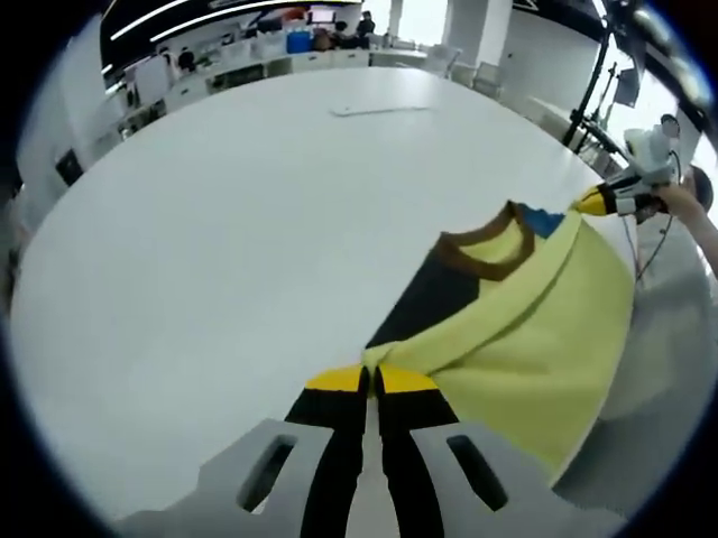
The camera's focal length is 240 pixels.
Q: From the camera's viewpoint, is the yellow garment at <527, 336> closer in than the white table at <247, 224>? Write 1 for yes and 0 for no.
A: 1
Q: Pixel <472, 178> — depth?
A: 28.1 centimeters
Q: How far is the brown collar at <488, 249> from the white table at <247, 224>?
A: 23.4 centimeters
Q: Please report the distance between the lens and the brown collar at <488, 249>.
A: 21.0 centimeters
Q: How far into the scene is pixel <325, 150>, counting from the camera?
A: 29.0 centimeters
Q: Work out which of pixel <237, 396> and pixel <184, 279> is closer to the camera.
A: Pixel <237, 396>
